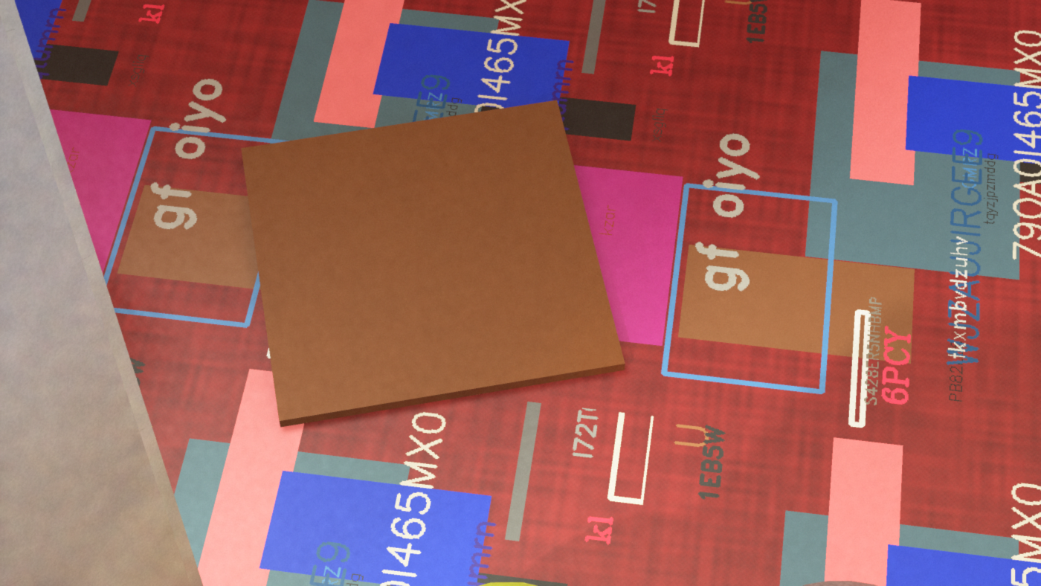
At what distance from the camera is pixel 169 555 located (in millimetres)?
505

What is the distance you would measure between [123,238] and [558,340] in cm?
14.1

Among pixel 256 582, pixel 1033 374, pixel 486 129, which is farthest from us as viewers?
pixel 486 129

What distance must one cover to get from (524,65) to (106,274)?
0.502 ft

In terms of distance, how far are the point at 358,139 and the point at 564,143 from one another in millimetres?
66

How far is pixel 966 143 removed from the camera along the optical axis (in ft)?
2.092

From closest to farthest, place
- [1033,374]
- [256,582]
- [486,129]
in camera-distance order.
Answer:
[256,582] < [1033,374] < [486,129]

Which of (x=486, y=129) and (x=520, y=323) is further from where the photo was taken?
(x=486, y=129)

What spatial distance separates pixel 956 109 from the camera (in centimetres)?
64.6

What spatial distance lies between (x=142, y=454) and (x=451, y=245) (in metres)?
0.170

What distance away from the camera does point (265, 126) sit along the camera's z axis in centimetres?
64.5

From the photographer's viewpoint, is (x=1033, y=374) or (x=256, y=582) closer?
(x=256, y=582)

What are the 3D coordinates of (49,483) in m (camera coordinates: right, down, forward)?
(-0.103, 0.042, 0.435)

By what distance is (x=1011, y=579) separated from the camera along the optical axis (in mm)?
551

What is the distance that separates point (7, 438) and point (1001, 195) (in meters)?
0.340

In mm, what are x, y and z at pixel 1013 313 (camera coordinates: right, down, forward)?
(149, 6, 601)

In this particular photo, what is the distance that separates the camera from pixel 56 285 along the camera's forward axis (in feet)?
1.307

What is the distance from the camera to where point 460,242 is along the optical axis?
2.012ft

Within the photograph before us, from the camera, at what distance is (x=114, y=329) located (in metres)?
0.433

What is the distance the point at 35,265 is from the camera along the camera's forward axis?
1.275 feet

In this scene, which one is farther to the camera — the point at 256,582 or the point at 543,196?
the point at 543,196

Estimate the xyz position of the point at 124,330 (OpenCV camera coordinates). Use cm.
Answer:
(-12.0, 1.1, 60.1)

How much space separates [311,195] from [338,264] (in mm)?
28
